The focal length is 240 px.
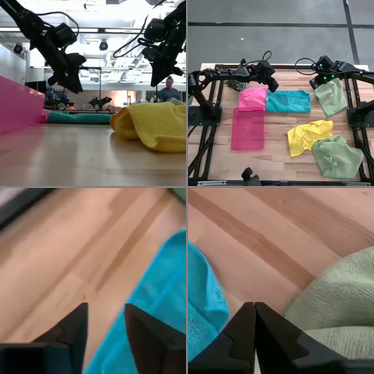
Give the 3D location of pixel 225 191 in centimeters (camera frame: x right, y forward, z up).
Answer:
(-5.5, 22.8, 9.0)

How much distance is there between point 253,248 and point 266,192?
0.06 meters

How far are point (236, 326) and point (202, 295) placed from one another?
0.517 ft

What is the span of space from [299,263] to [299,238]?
2.4 centimetres

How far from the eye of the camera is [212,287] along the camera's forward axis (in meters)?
0.22

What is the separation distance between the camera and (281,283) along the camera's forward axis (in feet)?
0.73

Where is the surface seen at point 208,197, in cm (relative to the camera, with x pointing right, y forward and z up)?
(-7.3, 22.8, 8.4)

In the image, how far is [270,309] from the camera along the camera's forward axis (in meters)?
0.10

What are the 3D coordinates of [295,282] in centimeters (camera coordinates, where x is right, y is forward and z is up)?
(1.2, 22.4, -0.1)

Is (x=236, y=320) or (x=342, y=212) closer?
(x=236, y=320)

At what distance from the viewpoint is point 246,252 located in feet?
0.74

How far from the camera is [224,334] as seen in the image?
0.234 ft

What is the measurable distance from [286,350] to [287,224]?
176 mm

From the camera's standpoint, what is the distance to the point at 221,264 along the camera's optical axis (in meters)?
0.23

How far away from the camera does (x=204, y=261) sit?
0.22m

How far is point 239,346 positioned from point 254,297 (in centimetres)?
16.0

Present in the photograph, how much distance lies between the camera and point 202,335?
0.22m

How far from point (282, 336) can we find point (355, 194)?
0.627 ft

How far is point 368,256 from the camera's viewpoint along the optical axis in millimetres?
197
